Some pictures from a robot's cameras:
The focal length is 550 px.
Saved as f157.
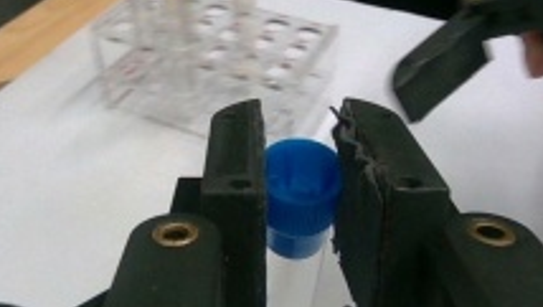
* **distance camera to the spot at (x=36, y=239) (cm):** 33.0
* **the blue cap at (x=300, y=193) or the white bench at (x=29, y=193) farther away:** white bench
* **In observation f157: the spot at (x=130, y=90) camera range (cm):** 43.2
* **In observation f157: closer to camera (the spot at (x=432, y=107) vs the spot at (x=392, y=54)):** spot at (x=432, y=107)
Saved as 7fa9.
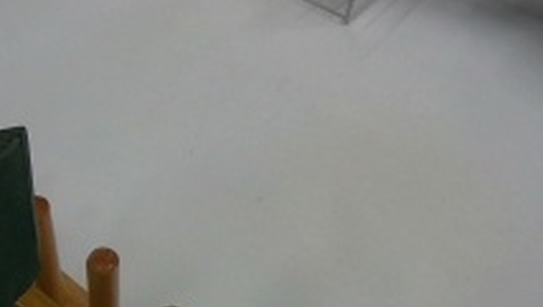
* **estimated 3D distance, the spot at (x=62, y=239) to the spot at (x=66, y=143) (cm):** 6.2
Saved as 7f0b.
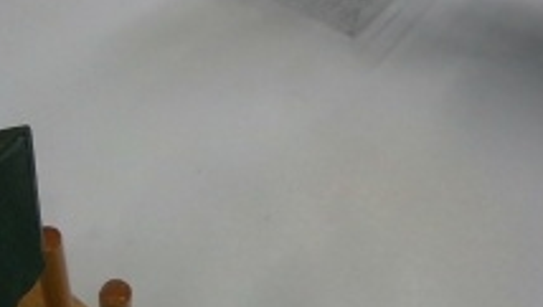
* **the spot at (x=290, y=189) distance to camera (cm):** 30.6
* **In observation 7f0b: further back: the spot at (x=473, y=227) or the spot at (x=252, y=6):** spot at (x=252, y=6)
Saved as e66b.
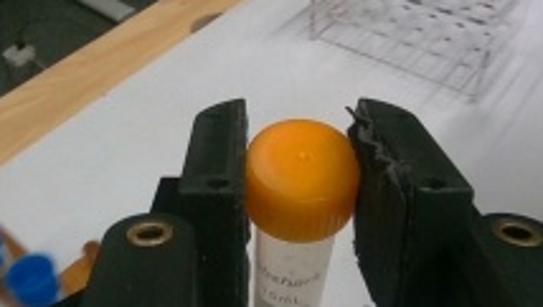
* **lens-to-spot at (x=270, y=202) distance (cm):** 8.6
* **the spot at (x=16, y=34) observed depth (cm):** 161.7
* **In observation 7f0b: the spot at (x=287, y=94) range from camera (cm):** 36.0
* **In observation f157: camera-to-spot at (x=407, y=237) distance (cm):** 7.8
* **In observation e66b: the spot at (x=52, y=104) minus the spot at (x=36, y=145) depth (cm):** 6.4
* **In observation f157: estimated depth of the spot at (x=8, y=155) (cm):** 38.1
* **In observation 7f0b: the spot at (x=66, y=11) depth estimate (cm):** 38.4
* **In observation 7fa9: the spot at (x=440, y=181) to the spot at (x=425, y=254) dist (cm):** 5.5
